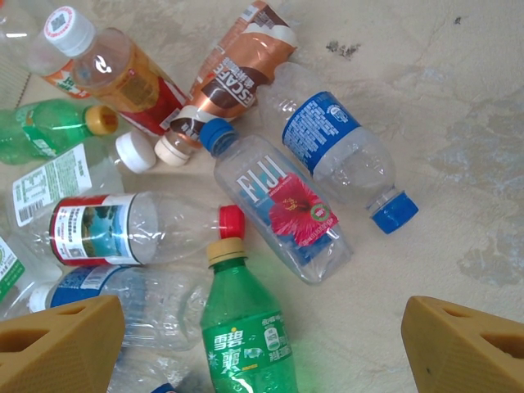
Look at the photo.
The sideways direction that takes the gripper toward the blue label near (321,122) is right.
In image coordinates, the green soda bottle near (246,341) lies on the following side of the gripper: left.
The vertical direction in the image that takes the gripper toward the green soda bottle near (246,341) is down.
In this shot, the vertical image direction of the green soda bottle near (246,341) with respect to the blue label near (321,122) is down.
